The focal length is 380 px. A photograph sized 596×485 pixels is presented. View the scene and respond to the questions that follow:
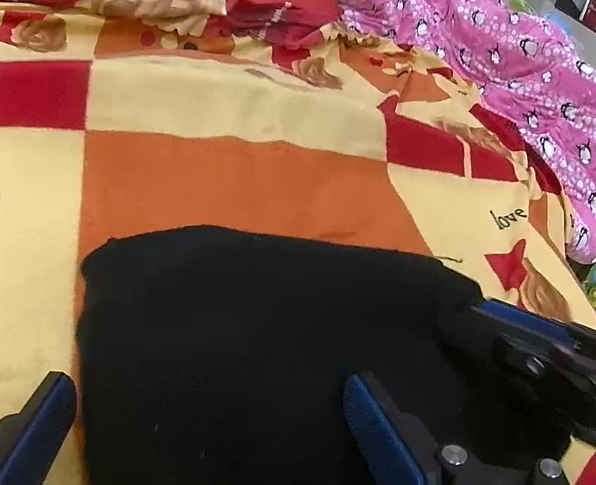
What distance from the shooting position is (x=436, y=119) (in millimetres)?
629

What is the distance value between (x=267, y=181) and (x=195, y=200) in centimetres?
5.3

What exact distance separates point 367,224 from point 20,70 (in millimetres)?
259

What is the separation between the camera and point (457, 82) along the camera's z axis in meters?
0.875

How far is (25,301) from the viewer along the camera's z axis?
133 mm

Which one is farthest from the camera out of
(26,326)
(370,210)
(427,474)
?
(370,210)

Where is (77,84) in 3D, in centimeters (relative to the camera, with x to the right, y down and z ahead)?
(-13.2, -10.4, 19.6)

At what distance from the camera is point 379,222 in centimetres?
28.0

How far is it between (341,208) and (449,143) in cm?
19.2

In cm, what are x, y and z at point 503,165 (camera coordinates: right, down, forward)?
(27.7, -10.4, 44.5)

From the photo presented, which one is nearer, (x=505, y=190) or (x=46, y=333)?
(x=46, y=333)

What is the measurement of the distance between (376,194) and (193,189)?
5.94 inches

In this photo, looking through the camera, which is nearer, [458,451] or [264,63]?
[458,451]

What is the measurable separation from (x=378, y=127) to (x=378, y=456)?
0.284 m

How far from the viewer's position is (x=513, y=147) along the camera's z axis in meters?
0.665

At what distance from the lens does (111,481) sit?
8.5 centimetres

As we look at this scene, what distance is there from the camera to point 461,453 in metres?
0.074

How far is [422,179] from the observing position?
0.349 metres

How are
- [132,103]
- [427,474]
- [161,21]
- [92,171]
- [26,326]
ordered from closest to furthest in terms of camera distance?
[427,474]
[26,326]
[92,171]
[132,103]
[161,21]

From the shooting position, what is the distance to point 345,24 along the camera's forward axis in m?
0.807

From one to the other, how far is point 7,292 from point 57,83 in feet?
0.457

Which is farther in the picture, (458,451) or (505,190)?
(505,190)

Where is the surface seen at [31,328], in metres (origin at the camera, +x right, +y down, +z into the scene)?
(-0.109, 0.035, 0.126)
